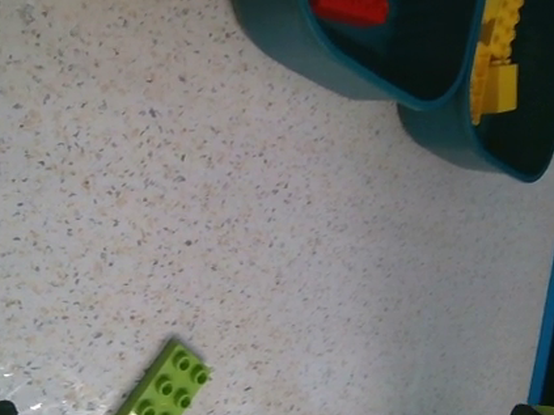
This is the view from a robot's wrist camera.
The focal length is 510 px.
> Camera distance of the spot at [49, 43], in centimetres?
About 23 cm from the camera.
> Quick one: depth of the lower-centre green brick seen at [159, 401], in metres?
0.27 m.
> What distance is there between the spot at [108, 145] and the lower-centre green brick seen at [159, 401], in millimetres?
It's about 140 mm.
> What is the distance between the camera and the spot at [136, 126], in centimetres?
Approximately 26 cm.
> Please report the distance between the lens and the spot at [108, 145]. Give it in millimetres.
Maybe 253 mm.
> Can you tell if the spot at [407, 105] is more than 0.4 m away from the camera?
No.
